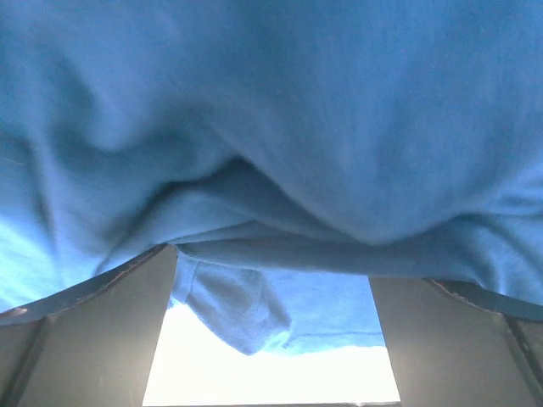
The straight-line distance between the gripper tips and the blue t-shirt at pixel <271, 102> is eight centimetres.
